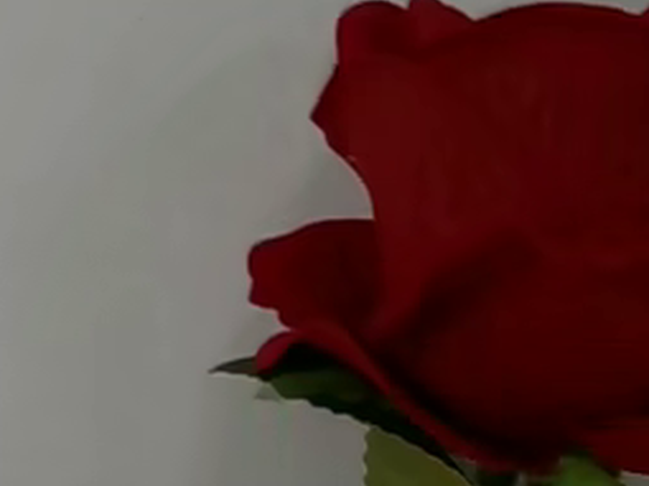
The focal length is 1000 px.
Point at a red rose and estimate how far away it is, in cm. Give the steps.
Position in the image: (543, 232)
Edge pixels: (593, 8), (593, 454)
Apparent size = 454 − 8 = 446 px
Actual size ≈ 5.3 cm
Distance = focal length × actual size / apparent size = 1000 × 5.3 / 446 = 11.9 cm
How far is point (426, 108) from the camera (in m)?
0.123
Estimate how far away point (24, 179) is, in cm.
18.0
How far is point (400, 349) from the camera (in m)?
0.127
